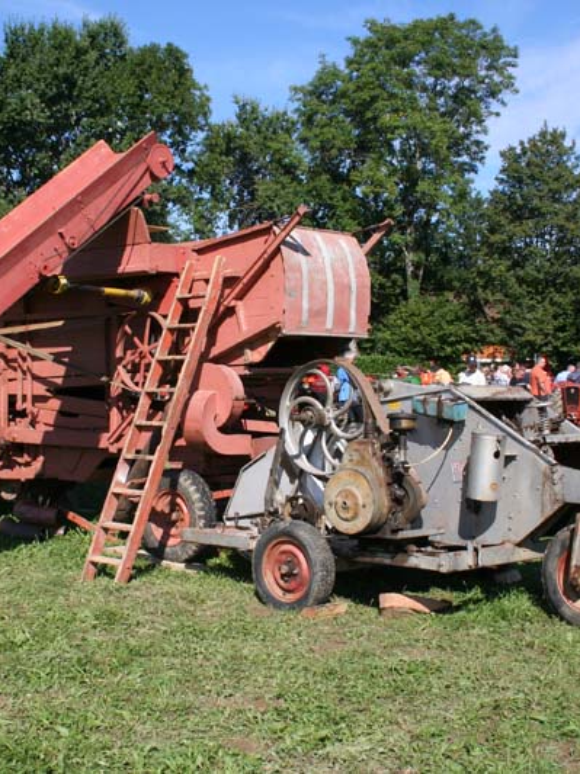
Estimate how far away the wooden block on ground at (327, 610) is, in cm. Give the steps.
Opposite edges: (300, 615), (348, 604)
True size ≈ 36.9 cm
Apparent size = √((348 - 300)² + (615 - 604)²) = 49 px
Focal length ≈ 1000 px
Distance = focal length · true size / apparent size = 1000 · 36.9 / 49 = 753.1 cm
